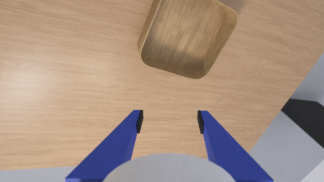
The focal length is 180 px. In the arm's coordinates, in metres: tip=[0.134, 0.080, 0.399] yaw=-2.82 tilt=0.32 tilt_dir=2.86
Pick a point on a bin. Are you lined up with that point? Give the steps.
Bin: pixel (185, 31)
Where the gripper would land: (137, 24)
Error right in the image ≈ 0.118 m
Error up in the image ≈ -0.023 m
Image right, in the arm's axes = (cos(yaw), sin(yaw)) = (cos(-2.82), sin(-2.82)) = (-0.949, -0.316)
Image up, in the arm's axes = (-sin(yaw), cos(yaw)) = (0.316, -0.949)
Move = error right · image right + error up · image up = 0.118 · (-0.949, -0.316) + (-0.023) · (0.316, -0.949) = (-0.119, -0.015) m
Target = tip + move = (0.134, 0.080) + (-0.119, -0.015) = (0.015, 0.065) m
Distance to move = √((-0.119)² + (-0.015)²) = 0.120 m
Lined up (within 0.02 m)? 0.120 ≥ 0.02, so no
